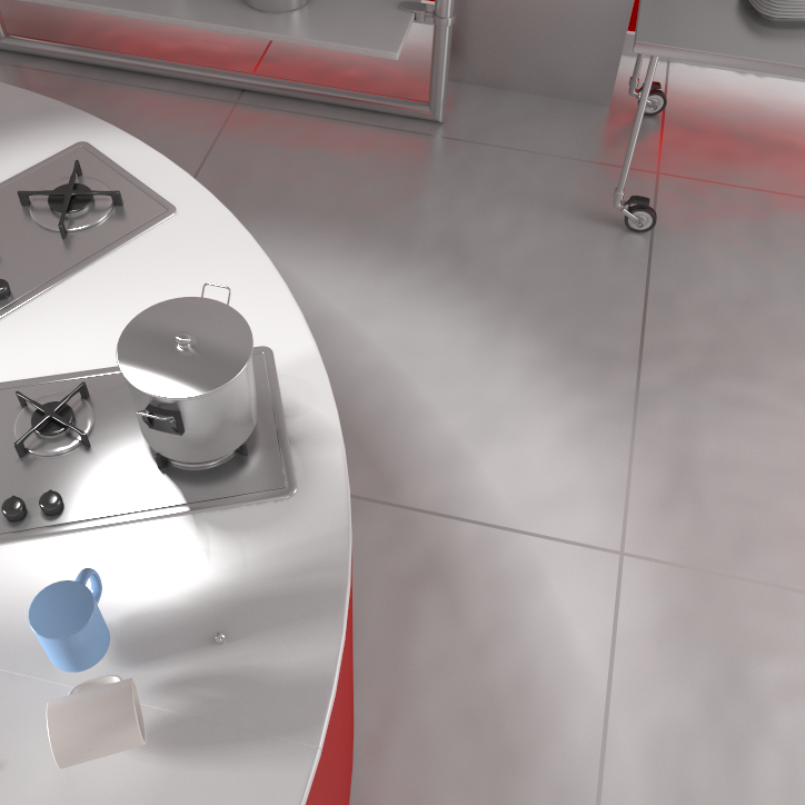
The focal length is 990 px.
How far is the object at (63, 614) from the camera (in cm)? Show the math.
Edges: (55, 582), (94, 666)
Actual span ≈ 11.8 cm
Span in the image = √((94 - 55)² + (666 - 582)²) = 93 px
Depth = focal length × actual span / span in the image = 990 × 11.8 / 93 = 125.6 cm
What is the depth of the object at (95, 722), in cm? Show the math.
Edges: (47, 732), (140, 705)
Actual span ≈ 11.7 cm
Span in the image = √((140 - 47)² + (732 - 705)²) = 97 px
Depth = focal length × actual span / span in the image = 990 × 11.7 / 97 = 119.4 cm
